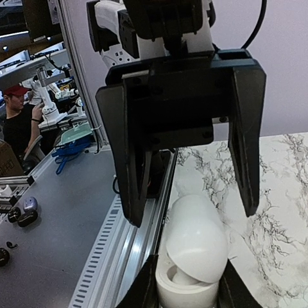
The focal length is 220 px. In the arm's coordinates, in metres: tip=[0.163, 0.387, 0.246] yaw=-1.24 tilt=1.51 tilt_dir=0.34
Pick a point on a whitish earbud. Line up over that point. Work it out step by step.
Whitish earbud: at (178, 280)
Spot straight below the gripper: (188, 265)
Offset right in the image ≈ -0.001 m
Offset up in the image ≈ -0.019 m
Image right, in the arm's axes = (cos(yaw), sin(yaw)) = (cos(-1.24), sin(-1.24)) = (0.325, -0.946)
Image up, in the arm's axes = (-sin(yaw), cos(yaw)) = (0.946, 0.325)
Move = offset right × image right + offset up × image up = -0.001 × (0.325, -0.946) + (-0.019) × (0.946, 0.325) = (-0.018, -0.005) m
Target = tip + move = (0.163, 0.387) + (-0.018, -0.005) = (0.145, 0.382) m
Distance to move = √((-0.018)² + (-0.005)²) = 0.019 m
Lined up before the move (within 0.02 m)? 0.019 < 0.02, so yes
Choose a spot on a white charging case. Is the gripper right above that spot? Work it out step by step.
White charging case: at (186, 294)
Spot straight below the gripper: (188, 265)
Offset right in the image ≈ 0.002 m
Offset up in the image ≈ -0.025 m
Image right, in the arm's axes = (cos(yaw), sin(yaw)) = (cos(-1.24), sin(-1.24)) = (0.325, -0.946)
Image up, in the arm's axes = (-sin(yaw), cos(yaw)) = (0.946, 0.325)
Move = offset right × image right + offset up × image up = 0.002 × (0.325, -0.946) + (-0.025) × (0.946, 0.325) = (-0.023, -0.010) m
Target = tip + move = (0.163, 0.387) + (-0.023, -0.010) = (0.140, 0.377) m
Distance to move = √((-0.023)² + (-0.010)²) = 0.025 m
Lined up (within 0.02 m)? 0.025 ≥ 0.02, so no
